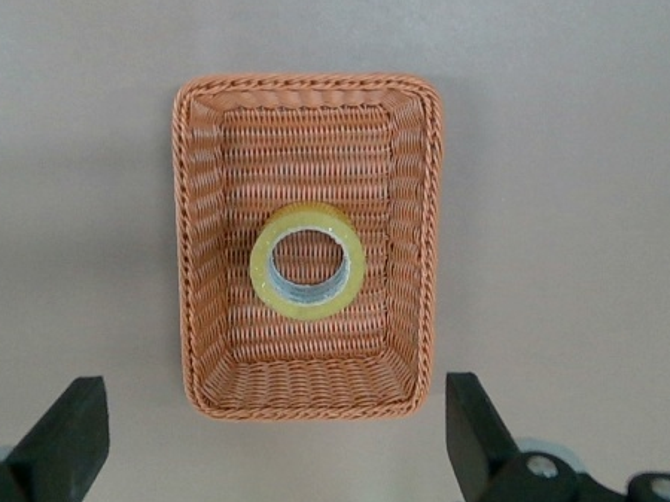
**Question:** the tape at pixel column 319, row 300 less than 800 mm from the end effector fingertips
Return a boolean.
**Answer:** True

**Question:** How far across, left or right, is the basket at pixel column 262, row 143 from the jaws (millimeters)? Digits only. Positive means left.
**Answer:** 38

**Question:** How much more must the gripper move forward for its fingers to be level with the basket at pixel column 262, row 143 (millimeters)? Digits only.
**Answer:** 427

